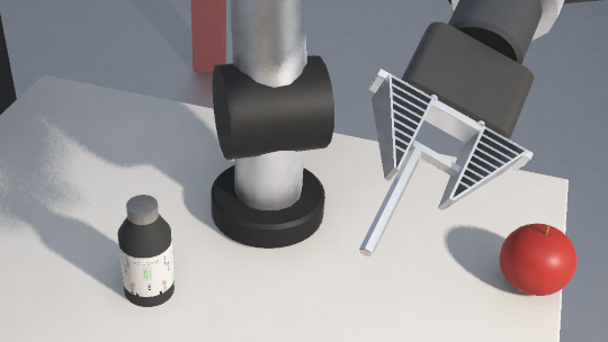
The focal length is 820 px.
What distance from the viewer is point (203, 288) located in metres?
0.84

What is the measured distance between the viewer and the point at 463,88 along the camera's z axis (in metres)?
0.53

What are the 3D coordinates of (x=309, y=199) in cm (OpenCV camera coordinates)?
(0.5, 3.2, 91.6)

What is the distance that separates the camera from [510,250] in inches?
33.12

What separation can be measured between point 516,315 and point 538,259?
0.06 metres

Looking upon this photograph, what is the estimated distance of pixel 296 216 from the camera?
0.89 metres

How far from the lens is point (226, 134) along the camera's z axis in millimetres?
831

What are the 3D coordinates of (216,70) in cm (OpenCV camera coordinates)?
(-9.0, -10.4, 84.2)

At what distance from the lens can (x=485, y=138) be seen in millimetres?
514

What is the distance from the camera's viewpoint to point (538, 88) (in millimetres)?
2443

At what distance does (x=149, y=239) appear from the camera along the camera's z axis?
77.0 cm

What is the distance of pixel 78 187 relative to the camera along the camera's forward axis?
0.97 metres

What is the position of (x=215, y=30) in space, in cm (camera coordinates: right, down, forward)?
(-25.1, -39.6, 231.6)
